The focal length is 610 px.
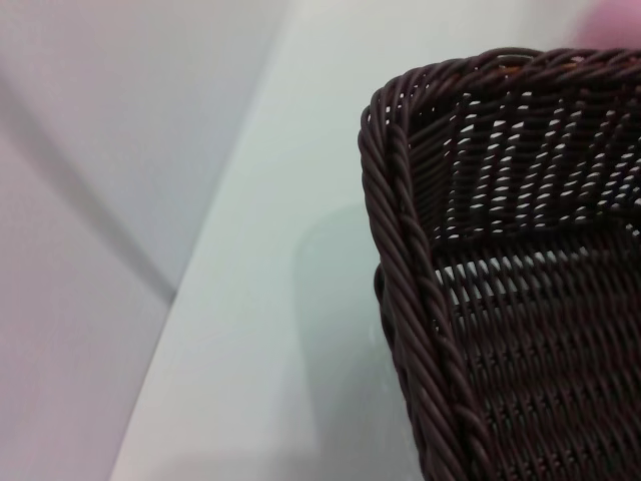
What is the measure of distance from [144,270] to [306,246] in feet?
0.34

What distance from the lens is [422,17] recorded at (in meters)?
0.47

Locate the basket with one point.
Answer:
(401, 221)

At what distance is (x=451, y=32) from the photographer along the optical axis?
1.527 ft

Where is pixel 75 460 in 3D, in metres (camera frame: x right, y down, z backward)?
(-0.119, 0.108, -0.307)

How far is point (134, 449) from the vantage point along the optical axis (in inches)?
13.73

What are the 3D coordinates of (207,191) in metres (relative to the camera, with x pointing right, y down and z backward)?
(-0.068, -0.033, -0.393)

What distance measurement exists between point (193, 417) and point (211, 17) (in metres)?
0.23

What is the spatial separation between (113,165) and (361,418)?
18.6cm

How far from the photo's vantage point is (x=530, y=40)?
45.8 centimetres

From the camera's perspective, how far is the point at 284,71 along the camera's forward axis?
0.45 m

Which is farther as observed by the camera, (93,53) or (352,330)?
(352,330)

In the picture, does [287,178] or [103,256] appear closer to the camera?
[103,256]

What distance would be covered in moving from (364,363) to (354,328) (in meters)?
0.02

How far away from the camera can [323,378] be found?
351mm

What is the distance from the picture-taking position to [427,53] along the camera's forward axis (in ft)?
1.50

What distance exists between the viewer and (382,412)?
33.8cm
